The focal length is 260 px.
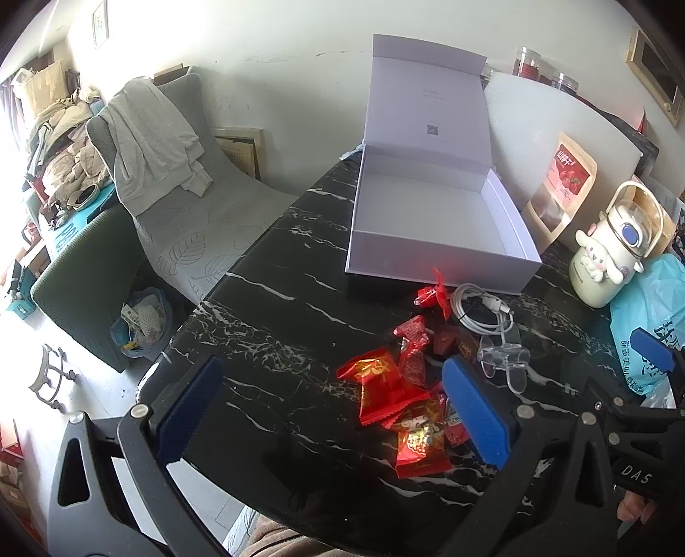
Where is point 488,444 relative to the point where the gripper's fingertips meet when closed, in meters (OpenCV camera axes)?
(0.050, 0.020, -0.070)

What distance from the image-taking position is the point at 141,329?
2.317 feet

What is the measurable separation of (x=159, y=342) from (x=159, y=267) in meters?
0.276

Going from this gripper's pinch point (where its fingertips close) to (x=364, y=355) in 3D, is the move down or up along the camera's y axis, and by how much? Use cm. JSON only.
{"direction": "down", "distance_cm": 3.2}

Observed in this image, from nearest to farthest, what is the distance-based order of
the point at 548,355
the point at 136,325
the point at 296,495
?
the point at 296,495
the point at 548,355
the point at 136,325

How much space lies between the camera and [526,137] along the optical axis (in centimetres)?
30.9

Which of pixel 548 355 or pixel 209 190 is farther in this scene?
pixel 209 190

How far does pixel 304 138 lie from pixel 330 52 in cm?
30.8

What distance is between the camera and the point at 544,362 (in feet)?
0.690

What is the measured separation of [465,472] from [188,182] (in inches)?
37.03

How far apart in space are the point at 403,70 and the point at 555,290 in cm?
45.5

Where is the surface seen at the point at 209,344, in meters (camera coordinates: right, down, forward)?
(-0.121, 0.067, 0.229)

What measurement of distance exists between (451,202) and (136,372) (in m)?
1.338

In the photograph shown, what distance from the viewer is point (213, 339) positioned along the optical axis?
0.232 m

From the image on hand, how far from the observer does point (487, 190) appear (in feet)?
1.216

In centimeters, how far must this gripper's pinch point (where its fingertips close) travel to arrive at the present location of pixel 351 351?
10.6

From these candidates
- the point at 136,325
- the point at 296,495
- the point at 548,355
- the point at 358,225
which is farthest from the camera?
the point at 136,325

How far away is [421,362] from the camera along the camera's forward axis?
0.212m

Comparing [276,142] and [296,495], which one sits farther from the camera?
[276,142]

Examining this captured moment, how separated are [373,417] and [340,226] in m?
0.236

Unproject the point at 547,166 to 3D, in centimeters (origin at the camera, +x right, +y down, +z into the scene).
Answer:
(35.0, -17.7, 29.4)

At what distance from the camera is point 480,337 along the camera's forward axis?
0.232m

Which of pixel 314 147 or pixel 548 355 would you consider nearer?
pixel 548 355

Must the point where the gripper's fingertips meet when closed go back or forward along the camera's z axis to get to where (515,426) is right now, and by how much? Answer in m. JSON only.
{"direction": "back", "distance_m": 0.075}

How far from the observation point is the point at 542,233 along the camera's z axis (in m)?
0.287

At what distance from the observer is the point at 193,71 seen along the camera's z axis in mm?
703

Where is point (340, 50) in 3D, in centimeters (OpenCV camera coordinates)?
(1.8, -59.8, 51.0)
